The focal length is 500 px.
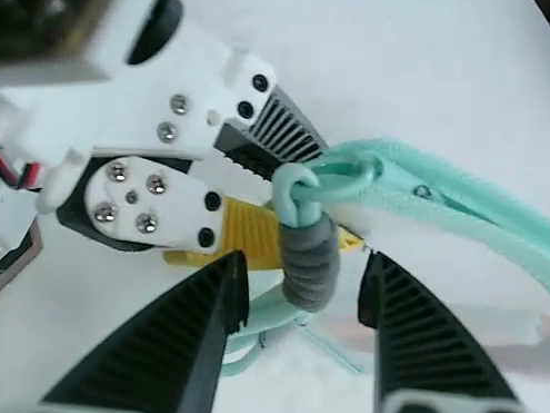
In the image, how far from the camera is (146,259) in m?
0.309

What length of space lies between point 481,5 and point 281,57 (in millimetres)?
214

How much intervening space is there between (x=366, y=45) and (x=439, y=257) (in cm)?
18.0

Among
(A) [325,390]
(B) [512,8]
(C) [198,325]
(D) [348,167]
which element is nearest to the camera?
(C) [198,325]

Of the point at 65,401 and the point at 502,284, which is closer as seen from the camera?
the point at 65,401

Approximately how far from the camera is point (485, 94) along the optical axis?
42.3cm

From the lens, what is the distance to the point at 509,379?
34.8 centimetres

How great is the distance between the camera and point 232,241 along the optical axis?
0.529 ft

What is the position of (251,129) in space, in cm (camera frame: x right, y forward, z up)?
(-0.7, 15.0, 2.3)

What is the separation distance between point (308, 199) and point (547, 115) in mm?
397

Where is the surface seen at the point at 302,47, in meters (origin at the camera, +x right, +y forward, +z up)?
(0.022, 0.388, 0.125)

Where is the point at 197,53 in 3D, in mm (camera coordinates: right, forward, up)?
(-21, 134, 41)

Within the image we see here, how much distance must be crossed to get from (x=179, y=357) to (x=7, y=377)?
22.6 cm

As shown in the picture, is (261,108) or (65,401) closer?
(65,401)

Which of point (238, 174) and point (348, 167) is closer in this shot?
point (348, 167)

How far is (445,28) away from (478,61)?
4.1cm

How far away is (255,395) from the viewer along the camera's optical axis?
0.987ft

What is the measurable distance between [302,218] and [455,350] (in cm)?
4.6

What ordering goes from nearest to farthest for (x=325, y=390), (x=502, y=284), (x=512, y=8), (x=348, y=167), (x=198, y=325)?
(x=198, y=325)
(x=348, y=167)
(x=325, y=390)
(x=502, y=284)
(x=512, y=8)

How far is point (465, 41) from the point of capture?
43.5 centimetres

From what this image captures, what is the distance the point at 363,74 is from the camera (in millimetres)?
395

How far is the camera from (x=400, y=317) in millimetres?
106

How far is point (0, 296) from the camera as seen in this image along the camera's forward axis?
0.286 meters
